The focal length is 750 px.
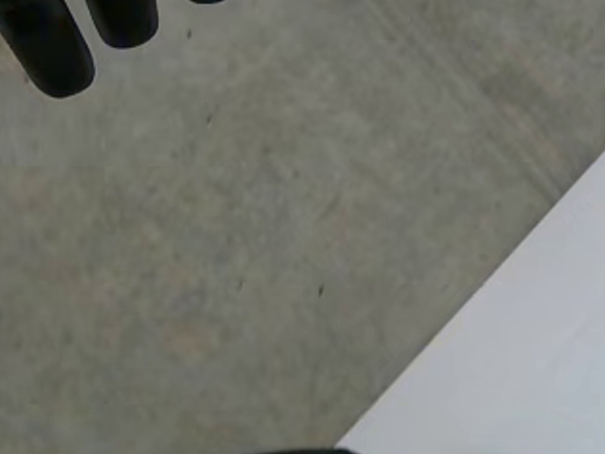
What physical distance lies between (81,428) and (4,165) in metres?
0.21

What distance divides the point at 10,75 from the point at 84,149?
0.07m

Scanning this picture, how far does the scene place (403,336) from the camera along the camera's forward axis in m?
0.63

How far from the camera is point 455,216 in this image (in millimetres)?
635

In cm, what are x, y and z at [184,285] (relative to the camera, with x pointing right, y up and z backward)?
(-9.1, -4.6, -59.0)

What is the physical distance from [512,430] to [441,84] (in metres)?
0.31

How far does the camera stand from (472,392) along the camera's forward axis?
50.2 centimetres

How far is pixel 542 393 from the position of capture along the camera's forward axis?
432 mm

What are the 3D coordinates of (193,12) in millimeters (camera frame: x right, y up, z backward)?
(-81, 162, -580)

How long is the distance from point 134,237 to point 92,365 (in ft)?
0.34

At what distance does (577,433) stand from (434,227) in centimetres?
27.4

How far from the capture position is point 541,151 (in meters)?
0.65

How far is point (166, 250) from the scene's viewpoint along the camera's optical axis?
1.922 ft

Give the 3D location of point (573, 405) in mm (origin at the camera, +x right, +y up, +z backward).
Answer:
(150, -99, -402)

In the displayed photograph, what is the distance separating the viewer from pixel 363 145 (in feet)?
2.02

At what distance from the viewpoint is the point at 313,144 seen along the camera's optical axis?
606mm

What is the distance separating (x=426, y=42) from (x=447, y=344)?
249 millimetres

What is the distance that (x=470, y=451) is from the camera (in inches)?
17.56
